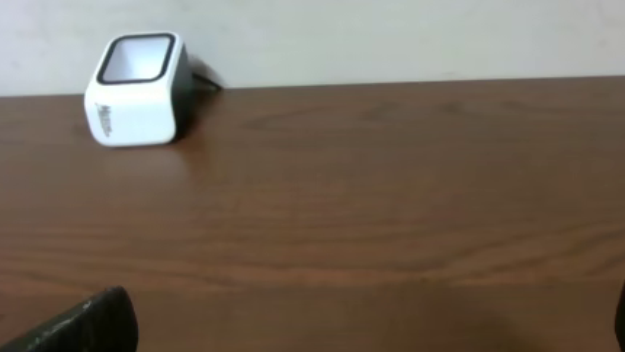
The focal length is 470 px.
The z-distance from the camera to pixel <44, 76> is 645 millimetres.
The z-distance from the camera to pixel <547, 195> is 371 millimetres.
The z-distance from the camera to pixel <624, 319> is 82 millimetres.
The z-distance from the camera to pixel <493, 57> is 564 millimetres.
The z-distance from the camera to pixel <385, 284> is 316 millimetres.
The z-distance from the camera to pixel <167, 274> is 351 millimetres.
